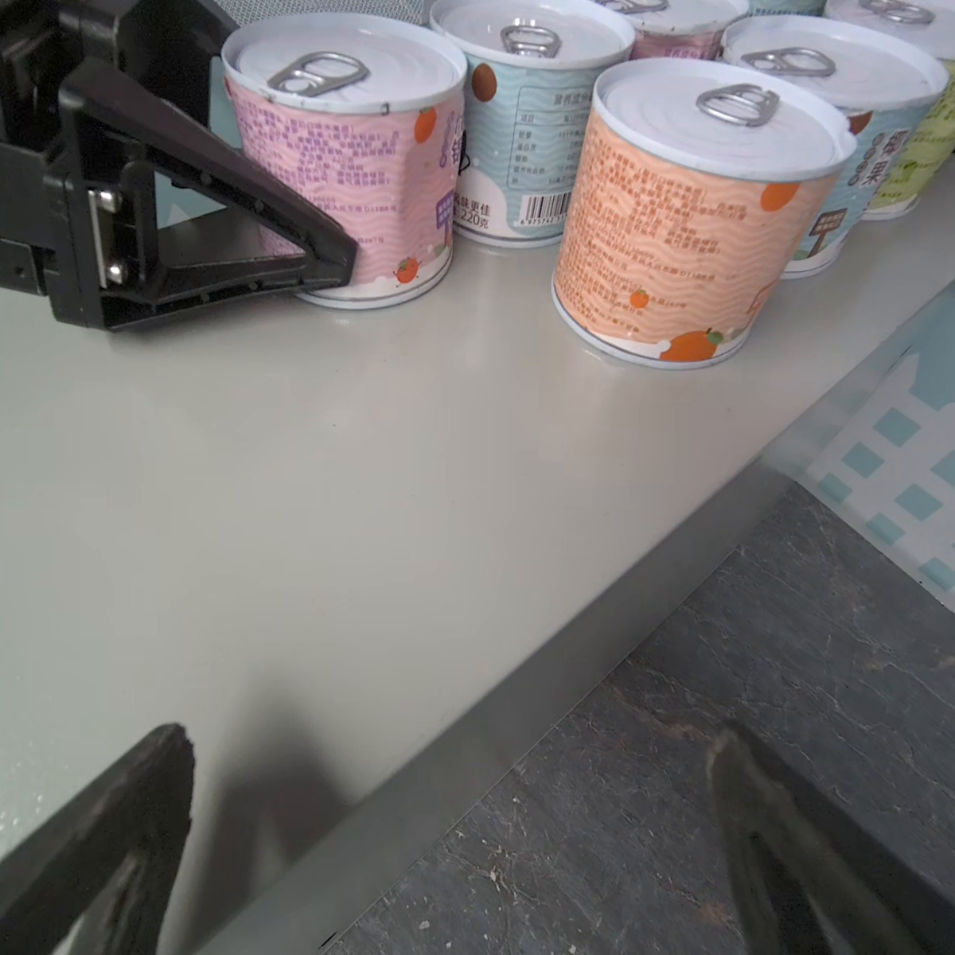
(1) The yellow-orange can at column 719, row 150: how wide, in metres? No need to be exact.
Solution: around 0.07 m
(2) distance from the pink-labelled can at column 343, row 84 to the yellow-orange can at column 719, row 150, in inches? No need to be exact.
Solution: around 4 in
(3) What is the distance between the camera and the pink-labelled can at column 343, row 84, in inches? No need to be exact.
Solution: around 6 in
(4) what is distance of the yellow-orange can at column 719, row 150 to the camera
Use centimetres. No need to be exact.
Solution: around 15 cm
